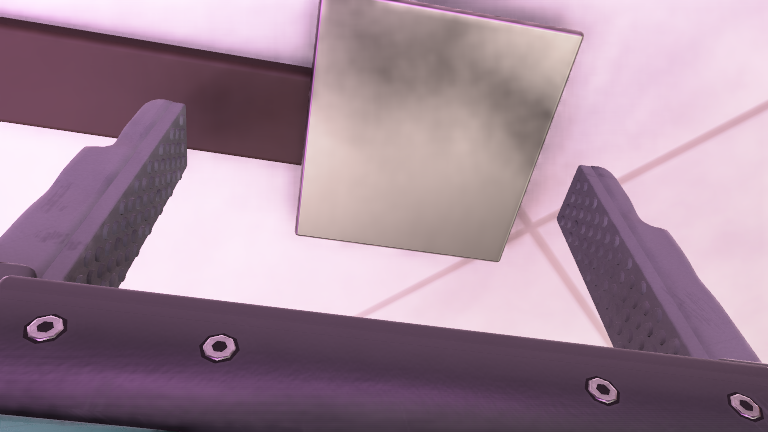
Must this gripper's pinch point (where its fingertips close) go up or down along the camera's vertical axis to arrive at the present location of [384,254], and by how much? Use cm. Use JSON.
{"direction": "down", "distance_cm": 3.0}

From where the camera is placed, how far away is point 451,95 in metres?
0.17

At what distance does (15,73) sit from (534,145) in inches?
6.22

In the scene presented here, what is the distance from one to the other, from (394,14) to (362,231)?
0.245 feet

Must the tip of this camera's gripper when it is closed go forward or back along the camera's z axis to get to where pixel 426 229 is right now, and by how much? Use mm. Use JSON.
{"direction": "forward", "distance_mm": 33}

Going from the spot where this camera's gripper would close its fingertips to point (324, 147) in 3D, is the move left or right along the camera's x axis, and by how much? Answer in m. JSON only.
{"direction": "left", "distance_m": 0.019}

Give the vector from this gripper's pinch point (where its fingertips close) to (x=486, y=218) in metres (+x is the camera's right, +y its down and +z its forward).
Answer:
(0.035, 0.016, 0.031)

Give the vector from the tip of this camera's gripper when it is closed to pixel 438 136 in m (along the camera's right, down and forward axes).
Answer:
(0.017, -0.010, 0.013)

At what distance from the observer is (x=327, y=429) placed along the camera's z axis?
6.4cm

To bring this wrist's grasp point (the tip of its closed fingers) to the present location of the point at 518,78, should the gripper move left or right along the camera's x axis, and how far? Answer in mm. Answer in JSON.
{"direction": "right", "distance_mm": 40}

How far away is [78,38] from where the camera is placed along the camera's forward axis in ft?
0.53

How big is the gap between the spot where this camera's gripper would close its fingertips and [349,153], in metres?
0.02

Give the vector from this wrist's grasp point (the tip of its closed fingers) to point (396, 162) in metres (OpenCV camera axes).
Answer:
(0.004, -0.002, 0.018)

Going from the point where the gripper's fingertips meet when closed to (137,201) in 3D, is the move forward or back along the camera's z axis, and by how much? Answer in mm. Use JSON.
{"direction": "back", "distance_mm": 40}

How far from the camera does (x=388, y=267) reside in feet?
0.73

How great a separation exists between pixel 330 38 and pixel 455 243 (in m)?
0.08

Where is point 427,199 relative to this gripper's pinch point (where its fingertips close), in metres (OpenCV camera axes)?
(0.015, 0.009, 0.026)

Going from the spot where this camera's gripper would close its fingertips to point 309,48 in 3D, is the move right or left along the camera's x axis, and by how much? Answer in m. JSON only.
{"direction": "left", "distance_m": 0.022}

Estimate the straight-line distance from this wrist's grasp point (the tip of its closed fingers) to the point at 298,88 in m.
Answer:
0.04

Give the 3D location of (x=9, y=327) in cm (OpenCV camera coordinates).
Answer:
(-4.5, 1.3, 6.8)
